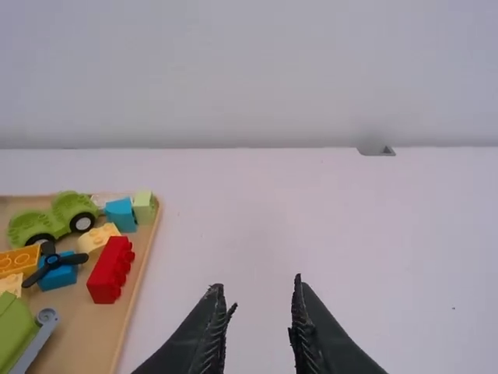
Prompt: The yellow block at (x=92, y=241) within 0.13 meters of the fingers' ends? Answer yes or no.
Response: no

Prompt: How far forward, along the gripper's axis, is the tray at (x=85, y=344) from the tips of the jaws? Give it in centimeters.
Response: 11.1 centimeters in the pointing direction.

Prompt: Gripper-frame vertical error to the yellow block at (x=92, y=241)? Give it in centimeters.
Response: The gripper should go 13.1 centimeters down.

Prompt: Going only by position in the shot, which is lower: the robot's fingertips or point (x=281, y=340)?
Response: In the shot, point (x=281, y=340) appears lower than the robot's fingertips.

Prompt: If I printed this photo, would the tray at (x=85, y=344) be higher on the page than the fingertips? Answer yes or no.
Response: No.

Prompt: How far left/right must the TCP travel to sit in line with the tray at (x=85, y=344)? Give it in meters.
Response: About 0.152 meters left, I think.

